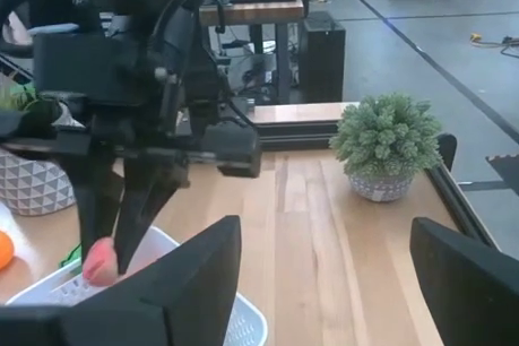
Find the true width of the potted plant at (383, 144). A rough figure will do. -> 137 mm
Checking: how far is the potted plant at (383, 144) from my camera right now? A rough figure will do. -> 461 mm
